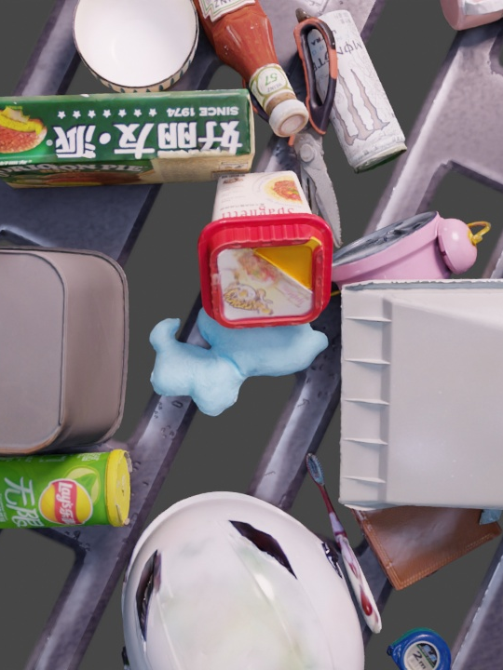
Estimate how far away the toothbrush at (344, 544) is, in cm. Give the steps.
Opposite edges: (306, 455), (377, 632)
True span parallel to the image plane ≈ 18.7 cm
Span in pixels = √((377 - 306)² + (632 - 455)²) = 191 px
Focal length ≈ 850 px
Distance = focal length · true span / span in pixels = 850 · 18.7 / 191 = 83.2 cm
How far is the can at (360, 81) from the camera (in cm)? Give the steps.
Opposite edges: (317, 16), (382, 164)
True span parallel to the image plane ≈ 15.6 cm
Span in pixels = √((382 - 317)² + (164 - 16)²) = 162 px
Distance = focal length · true span / span in pixels = 850 · 15.6 / 162 = 81.9 cm
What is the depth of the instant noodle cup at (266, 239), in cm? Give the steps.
Opposite edges: (266, 173), (266, 327)
True span parallel to the image plane ≈ 14.1 cm
Span in pixels = 327 - 173 = 154 px
Distance = focal length · true span / span in pixels = 850 · 14.1 / 154 = 77.8 cm
